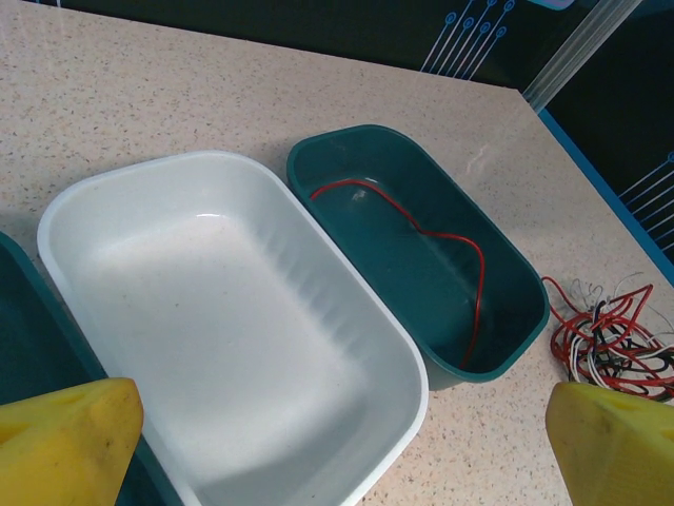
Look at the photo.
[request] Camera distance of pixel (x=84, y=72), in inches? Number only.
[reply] 15.4
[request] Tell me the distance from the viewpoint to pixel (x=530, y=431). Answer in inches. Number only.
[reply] 13.8
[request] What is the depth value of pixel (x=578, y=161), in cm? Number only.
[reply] 72.7
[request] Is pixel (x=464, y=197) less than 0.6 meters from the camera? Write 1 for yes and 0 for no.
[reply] 1
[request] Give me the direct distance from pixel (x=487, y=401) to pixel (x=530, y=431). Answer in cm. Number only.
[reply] 4.5
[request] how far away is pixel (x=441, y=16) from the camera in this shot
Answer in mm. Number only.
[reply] 602
